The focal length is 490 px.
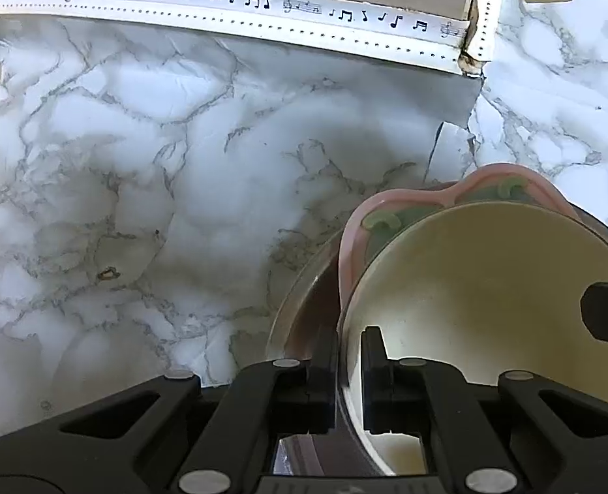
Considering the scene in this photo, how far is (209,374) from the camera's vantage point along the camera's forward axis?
0.825 ft

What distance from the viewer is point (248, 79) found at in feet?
1.027

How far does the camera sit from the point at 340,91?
295mm

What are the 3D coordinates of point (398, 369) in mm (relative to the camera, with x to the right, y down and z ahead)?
(22, 29, 111)

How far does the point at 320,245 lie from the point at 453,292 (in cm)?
10.9

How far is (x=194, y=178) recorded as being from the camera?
296mm

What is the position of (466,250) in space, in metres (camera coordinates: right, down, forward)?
(0.058, 0.001, 0.169)

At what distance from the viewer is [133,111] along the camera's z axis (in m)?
0.323

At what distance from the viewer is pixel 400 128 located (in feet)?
0.960

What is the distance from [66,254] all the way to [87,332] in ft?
0.178

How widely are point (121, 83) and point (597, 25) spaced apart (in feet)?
1.246

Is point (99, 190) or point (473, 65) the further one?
point (99, 190)

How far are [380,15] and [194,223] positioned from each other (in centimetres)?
15.9

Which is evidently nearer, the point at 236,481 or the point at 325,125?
the point at 236,481

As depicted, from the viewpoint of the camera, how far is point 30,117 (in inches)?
13.23

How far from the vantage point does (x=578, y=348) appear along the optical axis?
0.163 m

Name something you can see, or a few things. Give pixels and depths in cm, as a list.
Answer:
- cream bowl [492,303]: 17.4 cm
- marble counter [172,179]: 29.7 cm

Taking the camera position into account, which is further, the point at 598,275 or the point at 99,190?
the point at 99,190
